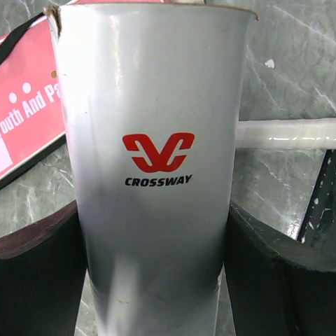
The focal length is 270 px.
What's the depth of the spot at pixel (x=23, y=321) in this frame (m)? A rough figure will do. 0.07 meters
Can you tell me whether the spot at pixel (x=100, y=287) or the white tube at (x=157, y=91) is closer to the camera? the white tube at (x=157, y=91)
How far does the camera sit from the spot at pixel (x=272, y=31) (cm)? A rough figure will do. 27 centimeters
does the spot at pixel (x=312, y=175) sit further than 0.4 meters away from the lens no
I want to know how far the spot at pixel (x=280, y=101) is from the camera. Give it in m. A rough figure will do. 0.26 meters
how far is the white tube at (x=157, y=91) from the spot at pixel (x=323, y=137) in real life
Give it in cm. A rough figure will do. 21 centimeters
